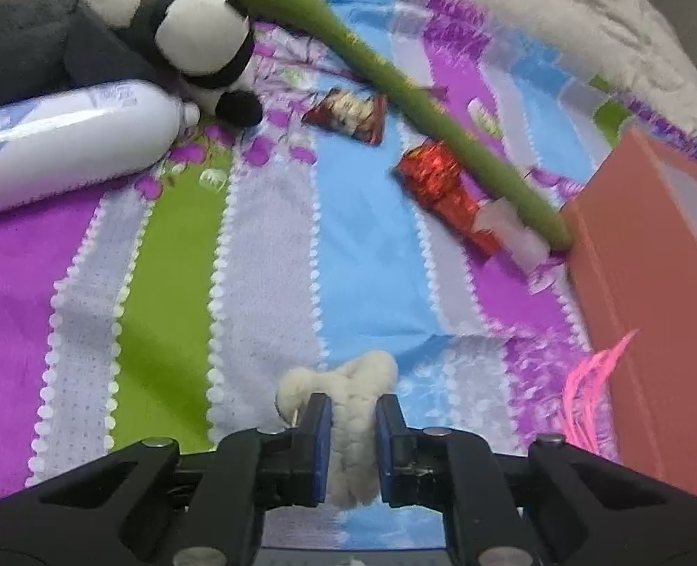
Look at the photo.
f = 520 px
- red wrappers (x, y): (446, 192)
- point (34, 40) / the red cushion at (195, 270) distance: not in this picture
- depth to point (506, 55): 56.6 cm
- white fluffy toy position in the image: (349, 406)
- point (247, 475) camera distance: 8.4 cm
